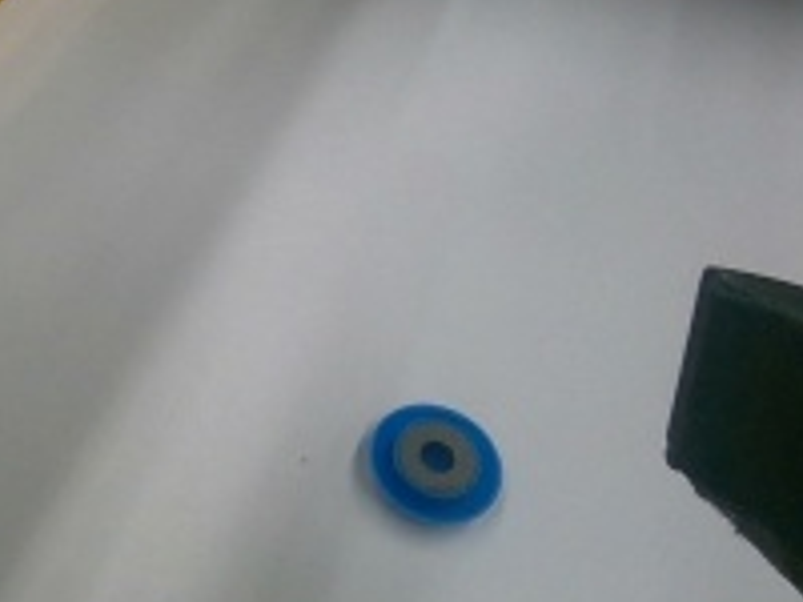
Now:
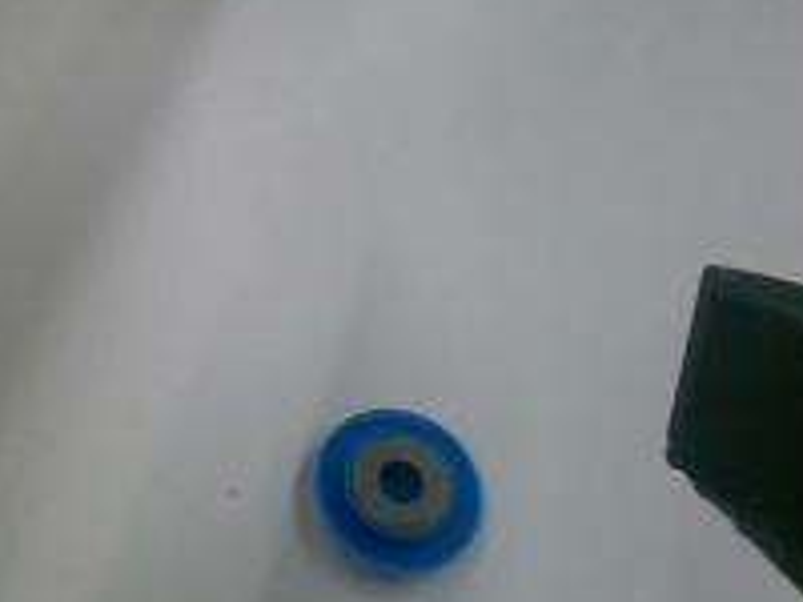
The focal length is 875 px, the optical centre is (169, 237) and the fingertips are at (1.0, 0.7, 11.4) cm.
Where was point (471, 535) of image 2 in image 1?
[492, 501]
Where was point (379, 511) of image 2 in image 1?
[419, 477]
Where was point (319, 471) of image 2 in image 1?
[373, 446]
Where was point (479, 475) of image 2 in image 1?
[500, 456]
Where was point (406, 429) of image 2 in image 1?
[442, 419]
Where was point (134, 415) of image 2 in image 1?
[227, 398]
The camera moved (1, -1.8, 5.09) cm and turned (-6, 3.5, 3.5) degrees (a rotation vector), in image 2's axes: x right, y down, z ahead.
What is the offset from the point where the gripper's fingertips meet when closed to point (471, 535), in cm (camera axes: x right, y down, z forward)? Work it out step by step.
Same point in image 1: (492, 501)
Lens distortion: small
Without the rotation = (492, 501) rotated by (6, -3.5, -3.5) degrees = (438, 382)
Parallax in y = 382 - 535 = -153 px
Pixels from centre = 382 - 237 = 145 px
Depth = (focal length * move down - pixels from centre * move ahead) / parallax = (875 * (-1.8) - 145 * 5.09) / (-153) = (-1575 - 738.05) / (-153) = -2313.05 / (-153) = 15.1 cm
Right of the camera = (x - centre x) * depth / focal length = (471 - 169) * 15.1 / 875 = 5.2 cm
Down from the camera = (y - centre y) * depth / focal length = (535 - 237) * 15.1 / 875 = 5.1 cm
From the fingertips = (right, down, depth) - fingertips = (5.2, 5.1, 15.1) - (1.0, 0.7, 11.4) = (4.2, 4.4, 3.7) cm
Between the fingers? no
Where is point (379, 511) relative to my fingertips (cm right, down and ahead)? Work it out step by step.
Same point in image 1: (419, 477)
Lens distortion: small
Without the rotation = (419, 477) rotated by (6, -3.5, -3.5) degrees = (368, 365)
Parallax in y = 365 - 511 = -146 px
Pixels from centre = 365 - 237 = 128 px
Depth = (focal length * move down - pixels from centre * move ahead) / parallax = (875 * (-1.8) - 128 * 5.09) / (-146) = (-1575 - 651.52) / (-146) = -2226.52 / (-146) = 15.3 cm
Right of the camera = (x - centre x) * depth / focal length = (379 - 169) * 15.3 / 875 = 3.7 cm
Down from the camera = (y - centre y) * depth / focal length = (511 - 237) * 15.3 / 875 = 4.8 cm
From the fingertips = (right, down, depth) - fingertips = (3.7, 4.8, 15.3) - (1.0, 0.7, 11.4) = (2.7, 4.1, 3.9) cm
Between the fingers? no
